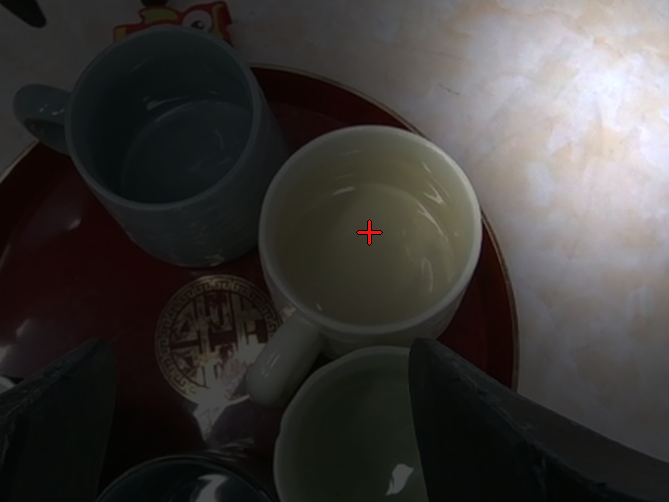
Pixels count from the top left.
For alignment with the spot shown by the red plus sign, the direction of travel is right.
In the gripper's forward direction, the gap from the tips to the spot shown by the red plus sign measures 155 millimeters.
